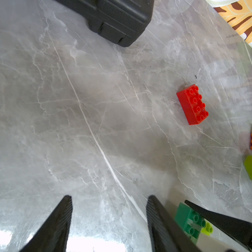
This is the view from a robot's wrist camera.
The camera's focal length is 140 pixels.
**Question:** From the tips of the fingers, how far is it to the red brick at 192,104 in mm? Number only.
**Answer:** 236

